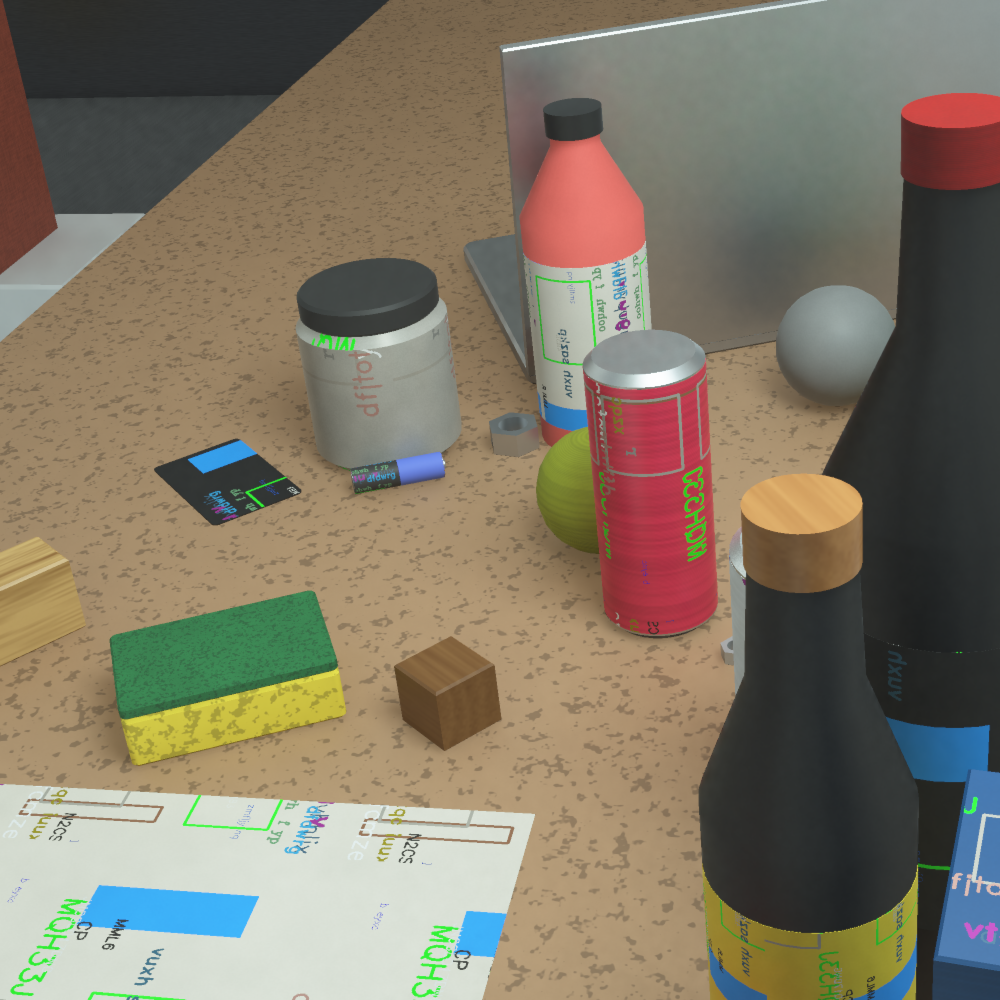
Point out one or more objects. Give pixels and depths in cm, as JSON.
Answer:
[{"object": "ball", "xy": [832, 343], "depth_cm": 93.0}, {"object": "card", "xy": [227, 481], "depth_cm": 96.8}]

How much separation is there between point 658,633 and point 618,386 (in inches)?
4.92

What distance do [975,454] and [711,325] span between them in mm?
555

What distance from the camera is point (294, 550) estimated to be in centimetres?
89.6

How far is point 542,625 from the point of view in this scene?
0.81m

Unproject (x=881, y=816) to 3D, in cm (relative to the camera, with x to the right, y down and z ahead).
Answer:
(10.0, 8.3, 45.6)

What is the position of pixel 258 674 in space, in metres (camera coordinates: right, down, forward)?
(-0.104, 0.075, 0.746)

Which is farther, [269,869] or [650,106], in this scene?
[650,106]

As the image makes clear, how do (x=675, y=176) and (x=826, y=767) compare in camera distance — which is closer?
(x=826, y=767)

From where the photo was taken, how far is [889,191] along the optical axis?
100.7cm

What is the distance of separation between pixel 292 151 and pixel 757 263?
1.927 ft

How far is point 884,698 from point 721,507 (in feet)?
1.20

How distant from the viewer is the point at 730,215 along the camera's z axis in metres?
0.99

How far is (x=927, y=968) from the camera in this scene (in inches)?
22.54

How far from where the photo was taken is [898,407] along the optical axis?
495 mm

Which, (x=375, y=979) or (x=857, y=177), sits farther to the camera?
(x=857, y=177)

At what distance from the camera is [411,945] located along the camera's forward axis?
0.64m

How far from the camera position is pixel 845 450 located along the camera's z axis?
0.52 metres
